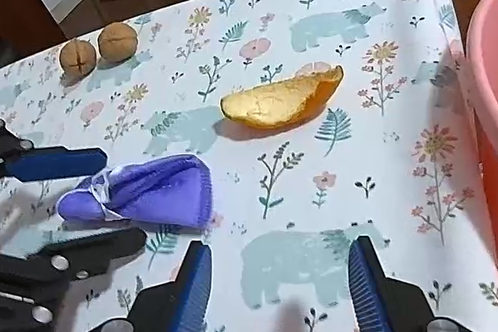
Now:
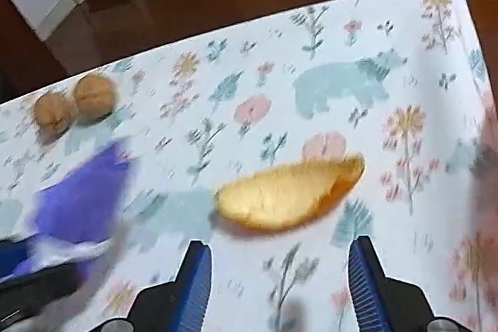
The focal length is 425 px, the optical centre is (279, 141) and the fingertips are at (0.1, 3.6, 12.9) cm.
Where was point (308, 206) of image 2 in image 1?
[296, 108]
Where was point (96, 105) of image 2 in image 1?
[119, 48]
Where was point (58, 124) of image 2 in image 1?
[82, 66]
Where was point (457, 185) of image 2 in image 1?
[420, 93]
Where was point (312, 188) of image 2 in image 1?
[300, 94]
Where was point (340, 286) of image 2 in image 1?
[321, 171]
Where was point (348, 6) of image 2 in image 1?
out of view
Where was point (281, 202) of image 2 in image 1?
[275, 108]
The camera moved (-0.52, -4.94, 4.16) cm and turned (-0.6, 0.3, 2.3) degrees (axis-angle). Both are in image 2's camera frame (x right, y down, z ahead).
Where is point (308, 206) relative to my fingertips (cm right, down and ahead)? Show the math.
In image 1: (296, 108)
Lens distortion: small
With the camera's turn undone = (296, 108) rotated by (0.6, -0.3, -2.3) degrees = (292, 103)
Shift in y = 103 - 206 = -103 px
Pixels from centre = 103 - 141 = -38 px
Depth = (focal length * move down - pixels from centre * move ahead) / shift = (425 * (-4.94) - (-38) * 4.16) / (-103) = (-2099.5 - (-158.08)) / (-103) = -1941.42 / (-103) = 18.8 cm
Right of the camera = (x - centre x) * depth / focal length = (308 - 279) * 18.8 / 425 = 1.3 cm
Down from the camera = (y - centre y) * depth / focal length = (206 - 141) * 18.8 / 425 = 2.9 cm
From the fingertips = (right, down, depth) - fingertips = (1.3, 2.9, 18.8) - (0.1, 3.6, 12.9) = (1.2, -0.7, 5.9) cm
Would the fingertips close on that exact spot? no
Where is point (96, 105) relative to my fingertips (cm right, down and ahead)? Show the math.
In image 1: (119, 48)
Lens distortion: too large to triangulate
Depth: about 28.9 cm
Right of the camera: about -13.3 cm
Down from the camera: about -2.7 cm
From the fingertips = (right, down, depth) - fingertips = (-13.3, -2.7, 28.9) - (0.1, 3.6, 12.9) = (-13.4, -6.3, 16.0) cm
Would the fingertips close on that exact spot? no
